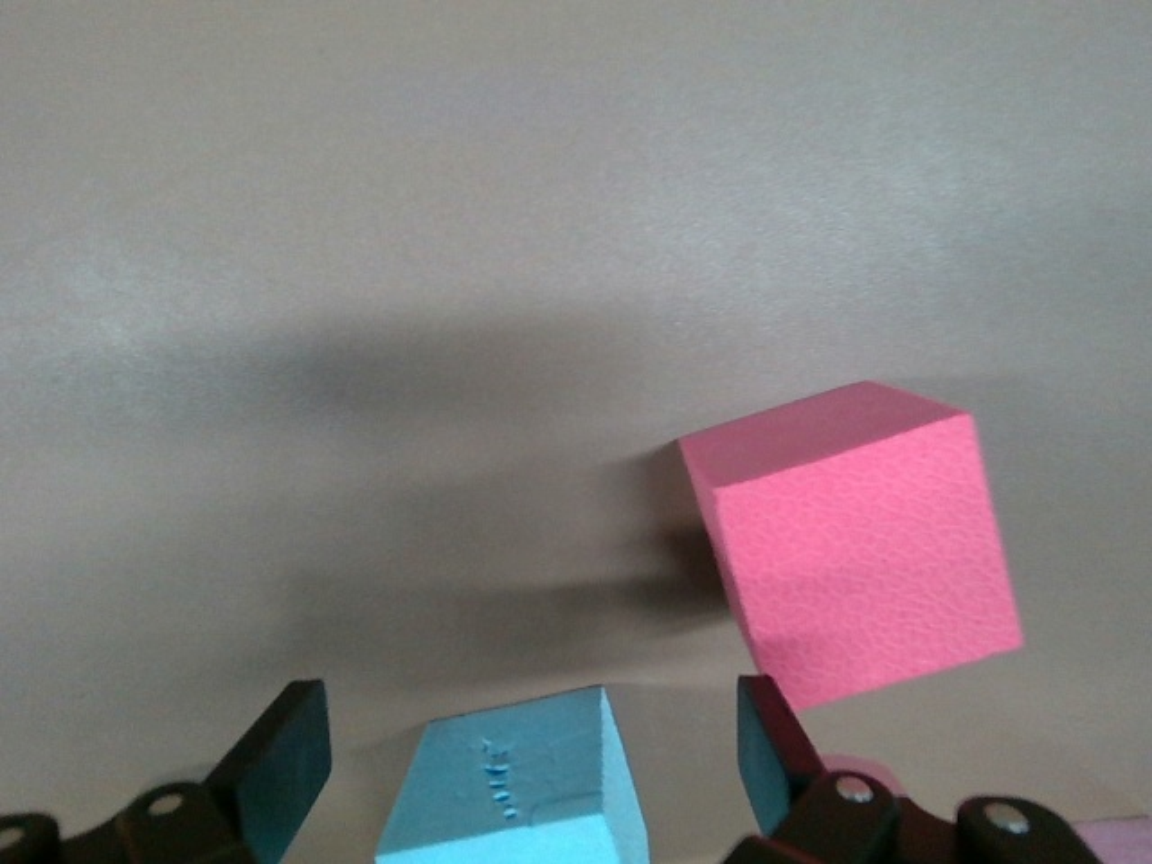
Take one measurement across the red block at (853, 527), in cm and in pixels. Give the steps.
Physical size ≈ 7.8 cm
Edges: (816, 397), (897, 682)
Size in pixels = sqrt((897 - 816)^2 + (682 - 397)^2) = 296 px
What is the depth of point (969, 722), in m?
0.228
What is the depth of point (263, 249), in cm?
20.6
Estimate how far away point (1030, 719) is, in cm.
22.7
